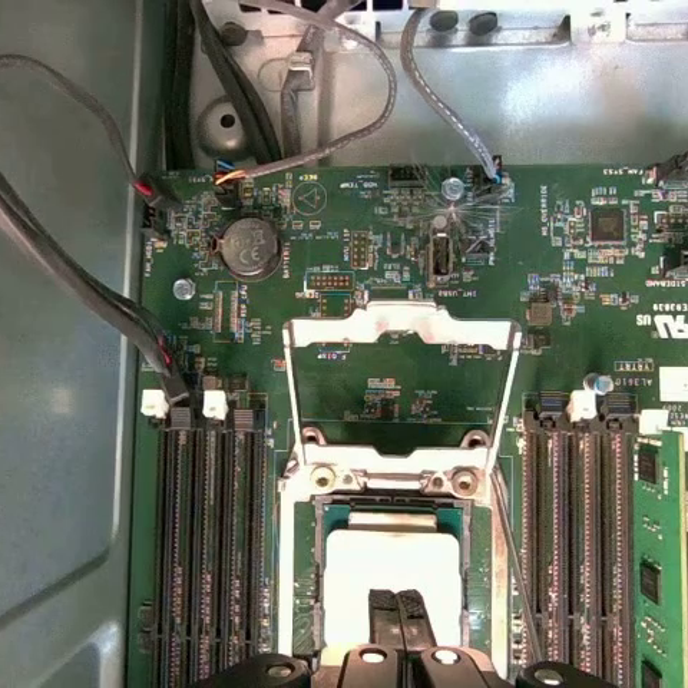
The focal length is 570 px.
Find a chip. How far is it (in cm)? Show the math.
Position in the image: (650, 574)
Endpoints: (650, 562), (650, 599)
Size in the image = 599 − 562 = 37 px
Physical size ≈ 1.1 cm
Depth = focal length × physical size ÷ size in the image = 570 × 1.1 ÷ 37 = 16.9 cm
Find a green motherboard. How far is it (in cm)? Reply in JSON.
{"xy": [637, 285], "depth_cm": 18.3}
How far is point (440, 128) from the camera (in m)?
0.21
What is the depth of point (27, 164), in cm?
13.6
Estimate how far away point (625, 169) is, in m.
0.18
